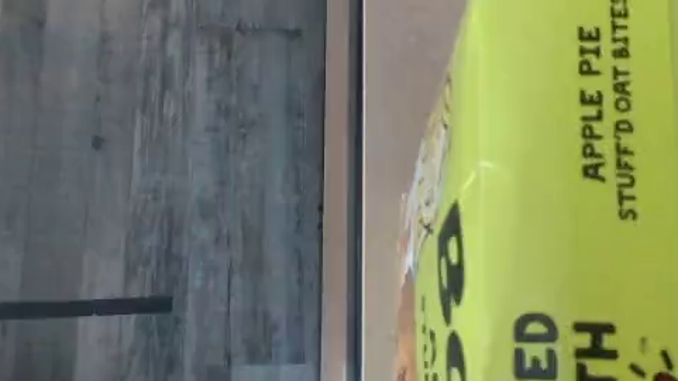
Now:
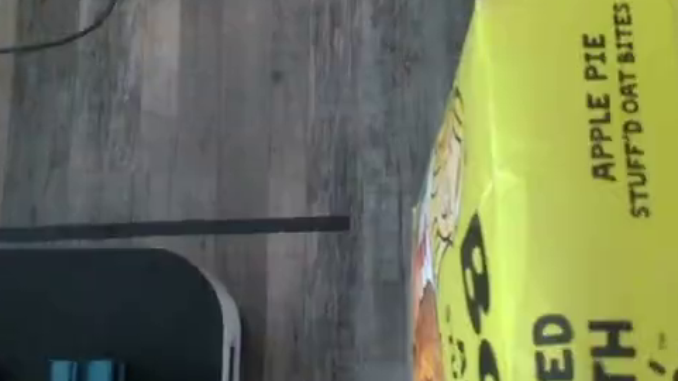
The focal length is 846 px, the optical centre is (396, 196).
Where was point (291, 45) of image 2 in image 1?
[115, 110]
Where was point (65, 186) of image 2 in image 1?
out of view
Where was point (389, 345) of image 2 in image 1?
out of view
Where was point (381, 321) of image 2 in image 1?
out of view
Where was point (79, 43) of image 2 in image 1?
out of view
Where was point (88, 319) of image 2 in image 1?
out of view
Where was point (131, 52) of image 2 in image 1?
out of view
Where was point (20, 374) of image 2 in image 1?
out of view
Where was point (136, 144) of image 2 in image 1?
out of view
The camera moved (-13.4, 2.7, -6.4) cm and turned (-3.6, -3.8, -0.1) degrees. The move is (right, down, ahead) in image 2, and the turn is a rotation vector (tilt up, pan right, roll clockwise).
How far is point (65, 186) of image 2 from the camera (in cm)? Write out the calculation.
Match in image 1: out of view, so can't triangulate
Depth ~ 107.1 cm
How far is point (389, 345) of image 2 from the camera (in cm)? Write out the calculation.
Match in image 1: out of view, so can't triangulate
Depth ~ 104.1 cm
